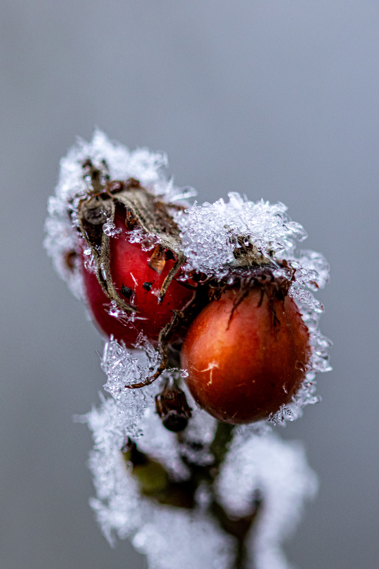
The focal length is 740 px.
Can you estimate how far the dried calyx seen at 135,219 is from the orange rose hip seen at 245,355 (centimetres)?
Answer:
1.6 centimetres.
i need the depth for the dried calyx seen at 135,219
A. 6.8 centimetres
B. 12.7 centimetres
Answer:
A
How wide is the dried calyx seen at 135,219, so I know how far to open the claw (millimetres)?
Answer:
8 millimetres.
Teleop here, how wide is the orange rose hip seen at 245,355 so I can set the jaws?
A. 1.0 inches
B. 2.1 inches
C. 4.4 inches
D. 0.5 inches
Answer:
D
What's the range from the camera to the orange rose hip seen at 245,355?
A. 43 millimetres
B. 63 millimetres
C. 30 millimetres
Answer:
B
